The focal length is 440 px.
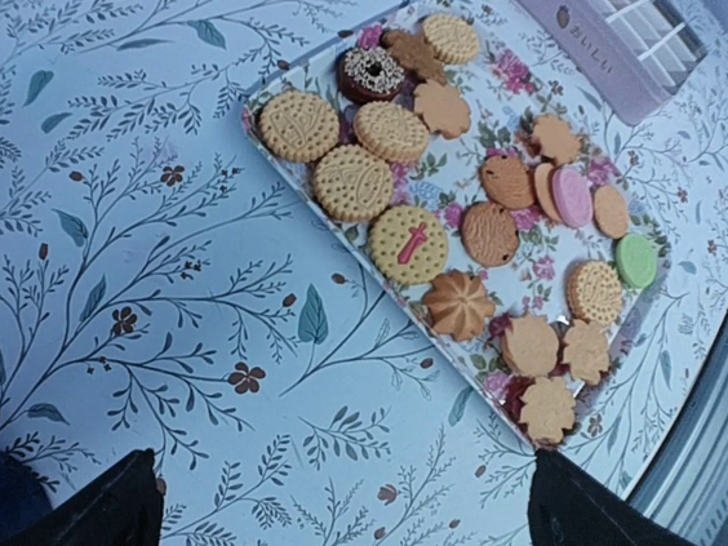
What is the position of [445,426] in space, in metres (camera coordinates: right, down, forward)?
(0.049, 0.091, 0.248)

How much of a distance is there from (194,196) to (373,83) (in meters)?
0.133

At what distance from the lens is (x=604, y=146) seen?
12.98 inches

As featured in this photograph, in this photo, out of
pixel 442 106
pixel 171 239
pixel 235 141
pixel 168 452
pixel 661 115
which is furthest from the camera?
pixel 661 115

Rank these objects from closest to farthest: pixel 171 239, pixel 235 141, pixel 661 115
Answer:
pixel 171 239, pixel 235 141, pixel 661 115

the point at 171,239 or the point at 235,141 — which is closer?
the point at 171,239

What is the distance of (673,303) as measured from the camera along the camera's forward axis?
0.315 m

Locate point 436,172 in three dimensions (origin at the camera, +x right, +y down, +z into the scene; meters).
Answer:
(0.047, -0.065, 0.277)

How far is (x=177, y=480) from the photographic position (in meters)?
0.207

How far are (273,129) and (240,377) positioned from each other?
0.143 m

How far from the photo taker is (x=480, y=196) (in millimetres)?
281

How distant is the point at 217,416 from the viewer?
0.220 metres

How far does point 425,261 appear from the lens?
256 millimetres

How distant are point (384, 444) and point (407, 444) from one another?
0.046 feet

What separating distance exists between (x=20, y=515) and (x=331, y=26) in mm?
364

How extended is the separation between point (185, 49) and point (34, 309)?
0.197 m

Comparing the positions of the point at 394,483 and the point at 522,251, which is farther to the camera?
the point at 522,251

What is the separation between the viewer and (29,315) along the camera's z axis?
0.203 m

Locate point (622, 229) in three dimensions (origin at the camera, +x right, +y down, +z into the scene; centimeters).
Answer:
(20.3, -3.3, 30.3)

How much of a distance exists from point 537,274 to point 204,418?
225 mm

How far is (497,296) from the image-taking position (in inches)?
10.60

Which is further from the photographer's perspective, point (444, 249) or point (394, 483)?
point (444, 249)

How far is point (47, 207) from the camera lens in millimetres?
217
